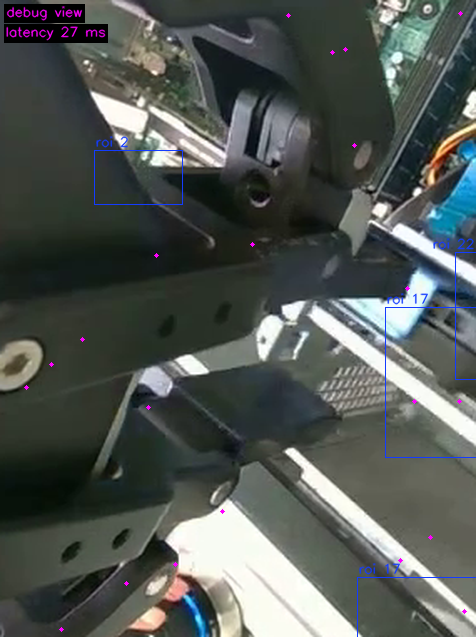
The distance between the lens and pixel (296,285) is 4.3 inches.
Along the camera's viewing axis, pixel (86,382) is 2.9 inches out.
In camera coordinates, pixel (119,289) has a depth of 2.8 inches.
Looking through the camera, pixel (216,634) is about 16.7 inches away.
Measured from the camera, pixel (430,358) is 8.0 inches away.
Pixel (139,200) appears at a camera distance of 3.1 inches.
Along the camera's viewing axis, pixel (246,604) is 17.2 inches out.
